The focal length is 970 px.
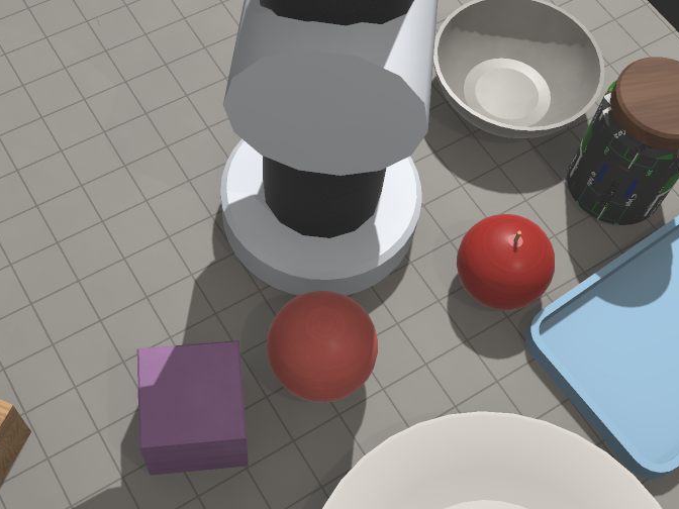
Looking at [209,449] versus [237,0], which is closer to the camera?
[209,449]

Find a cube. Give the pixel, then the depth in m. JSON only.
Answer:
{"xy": [191, 407], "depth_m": 0.529}

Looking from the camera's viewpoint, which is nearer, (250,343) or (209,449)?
(209,449)

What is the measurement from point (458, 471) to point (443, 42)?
30.6 cm

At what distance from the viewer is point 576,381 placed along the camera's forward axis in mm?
598

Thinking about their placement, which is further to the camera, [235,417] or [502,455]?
[502,455]

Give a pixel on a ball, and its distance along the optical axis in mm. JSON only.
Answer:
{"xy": [321, 346], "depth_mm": 544}

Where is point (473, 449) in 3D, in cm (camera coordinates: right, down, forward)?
(7.9, 11.6, 57.2)

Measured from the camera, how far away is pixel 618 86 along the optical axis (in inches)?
23.31

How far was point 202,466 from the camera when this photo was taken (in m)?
0.562

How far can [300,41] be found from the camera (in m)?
0.432

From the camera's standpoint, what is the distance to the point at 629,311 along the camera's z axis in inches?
25.06

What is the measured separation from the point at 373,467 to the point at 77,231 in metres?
0.252

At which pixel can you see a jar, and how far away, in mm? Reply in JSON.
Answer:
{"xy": [641, 139], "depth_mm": 587}

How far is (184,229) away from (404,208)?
0.486 ft

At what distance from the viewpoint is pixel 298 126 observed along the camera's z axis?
48.0cm

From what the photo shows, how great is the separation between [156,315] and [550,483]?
0.264 meters

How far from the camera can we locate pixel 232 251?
25.22 inches

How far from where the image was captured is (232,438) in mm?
523

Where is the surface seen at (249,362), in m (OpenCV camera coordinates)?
(-0.057, 0.068, 0.605)
